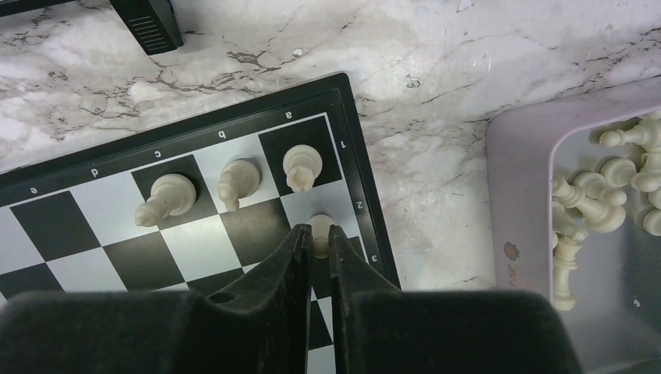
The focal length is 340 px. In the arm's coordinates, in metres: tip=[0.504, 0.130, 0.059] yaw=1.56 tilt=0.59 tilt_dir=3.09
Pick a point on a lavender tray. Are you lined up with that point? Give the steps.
Lavender tray: at (514, 195)
Spot straight below the gripper: (320, 215)
Offset right in the picture ≈ 0.092 m
Offset up in the picture ≈ 0.011 m
Picture right, in the arm's axes = (cos(yaw), sin(yaw)) = (cos(1.56), sin(1.56)) = (0.011, 1.000)
Picture up, in the arm's axes = (-sin(yaw), cos(yaw)) = (-1.000, 0.011)
Move = offset right × picture right + offset up × picture up = 0.092 × (0.011, 1.000) + 0.011 × (-1.000, 0.011) = (-0.010, 0.092) m
Goal = tip + move = (0.504, 0.130) + (-0.010, 0.092) = (0.494, 0.222) m
Distance to move = √((-0.010)² + 0.092²) = 0.093 m
Lined up (within 0.02 m)? 0.093 ≥ 0.02, so no
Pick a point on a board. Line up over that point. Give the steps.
Board: at (195, 258)
Spot straight below the gripper: (320, 215)
Offset right in the picture ≈ -0.065 m
Offset up in the picture ≈ -0.023 m
Picture right, in the arm's axes = (cos(yaw), sin(yaw)) = (cos(1.56), sin(1.56)) = (0.011, 1.000)
Picture up, in the arm's axes = (-sin(yaw), cos(yaw)) = (-1.000, 0.011)
Move = offset right × picture right + offset up × picture up = -0.065 × (0.011, 1.000) + (-0.023) × (-1.000, 0.011) = (0.022, -0.065) m
Goal = tip + move = (0.504, 0.130) + (0.022, -0.065) = (0.526, 0.065) m
Distance to move = √(0.022² + (-0.065)²) = 0.069 m
Lined up to begin with (within 0.02 m)? 0.069 ≥ 0.02, so no
